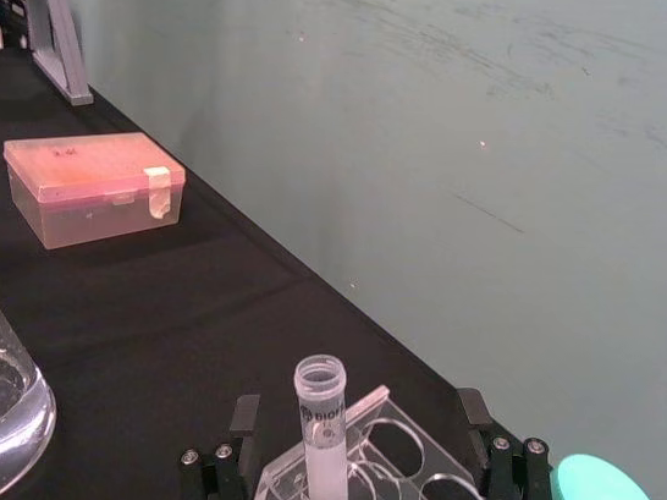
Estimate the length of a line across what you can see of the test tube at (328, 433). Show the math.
Actual size: about 1.5 cm
Endpoints: (304, 433), (345, 433)
Size in the image = 345 - 304 = 41 px
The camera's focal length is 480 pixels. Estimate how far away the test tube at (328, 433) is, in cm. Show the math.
Distance from the camera = focal length * actual size / size in the image = 480 * 1.5 / 41 = 17.6 cm
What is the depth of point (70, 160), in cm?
37.3
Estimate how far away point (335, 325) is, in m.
0.376
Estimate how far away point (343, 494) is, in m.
0.189
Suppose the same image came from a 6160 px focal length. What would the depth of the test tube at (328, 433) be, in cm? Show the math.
Distance from the camera = focal length * actual size / size in the image = 6160 * 1.5 / 41 = 225.4 cm
